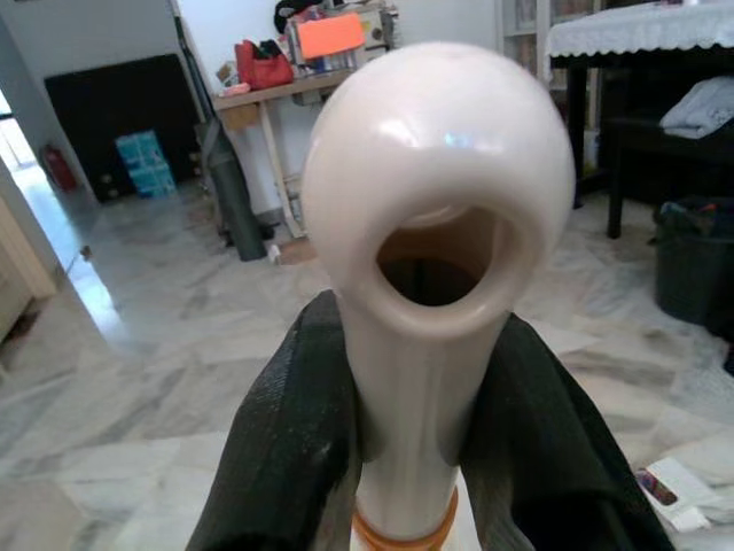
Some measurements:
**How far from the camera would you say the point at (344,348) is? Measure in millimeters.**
approximately 69 mm

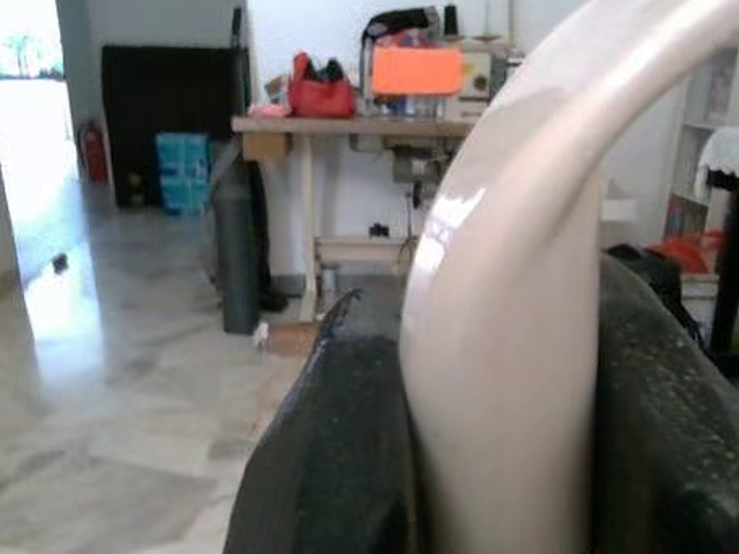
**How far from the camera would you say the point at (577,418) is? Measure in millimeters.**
approximately 64 mm

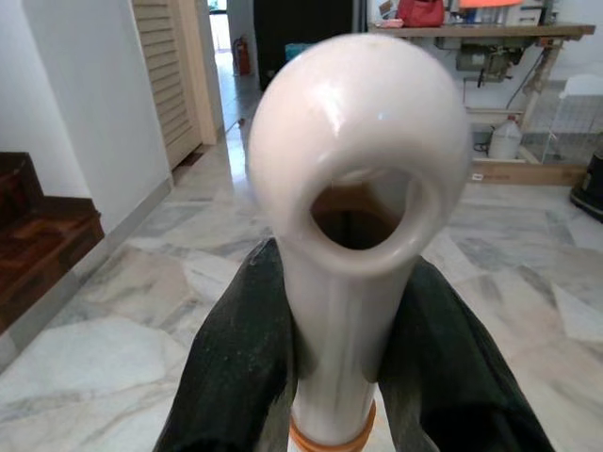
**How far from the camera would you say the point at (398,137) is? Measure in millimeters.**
approximately 71 mm

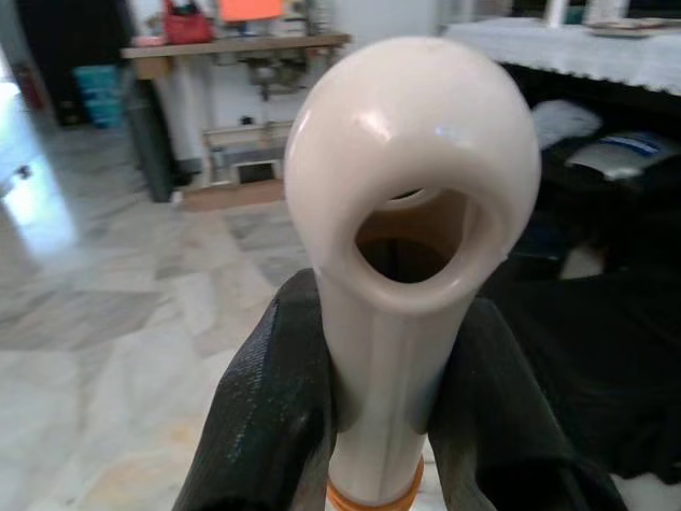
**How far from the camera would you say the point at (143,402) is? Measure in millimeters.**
approximately 1030 mm

